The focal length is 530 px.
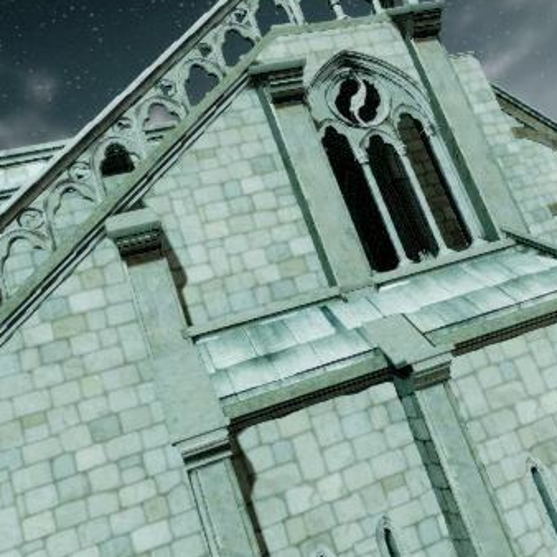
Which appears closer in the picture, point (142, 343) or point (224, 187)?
point (142, 343)

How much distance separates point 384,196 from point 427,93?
9.85 feet

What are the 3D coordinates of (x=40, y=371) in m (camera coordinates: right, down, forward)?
(-3.50, 1.40, 7.85)

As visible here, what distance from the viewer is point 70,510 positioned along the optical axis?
723 centimetres

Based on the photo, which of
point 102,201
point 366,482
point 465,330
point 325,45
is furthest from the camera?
point 325,45

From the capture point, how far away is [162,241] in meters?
8.86

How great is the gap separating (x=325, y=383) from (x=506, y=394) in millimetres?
2862

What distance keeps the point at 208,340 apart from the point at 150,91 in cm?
471

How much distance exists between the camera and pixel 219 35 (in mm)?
10416

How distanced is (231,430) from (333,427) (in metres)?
1.42

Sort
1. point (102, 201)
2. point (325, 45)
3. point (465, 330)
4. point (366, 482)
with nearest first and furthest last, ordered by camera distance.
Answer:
point (366, 482), point (465, 330), point (102, 201), point (325, 45)

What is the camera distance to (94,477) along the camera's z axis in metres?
7.42

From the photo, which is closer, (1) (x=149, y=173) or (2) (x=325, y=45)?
(1) (x=149, y=173)

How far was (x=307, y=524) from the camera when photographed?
663 centimetres

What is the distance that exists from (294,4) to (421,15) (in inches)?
97.3

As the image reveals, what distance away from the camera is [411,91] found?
35.0ft

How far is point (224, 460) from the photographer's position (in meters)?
6.25

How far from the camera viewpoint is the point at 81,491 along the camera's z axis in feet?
24.0

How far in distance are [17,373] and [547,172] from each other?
1392cm

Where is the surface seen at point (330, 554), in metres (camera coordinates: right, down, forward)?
(0.68, 3.60, 6.53)

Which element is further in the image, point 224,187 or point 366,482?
point 224,187

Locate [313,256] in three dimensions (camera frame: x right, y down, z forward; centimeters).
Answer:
(63, -35, 915)

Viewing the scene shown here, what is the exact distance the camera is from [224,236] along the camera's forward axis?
9055mm
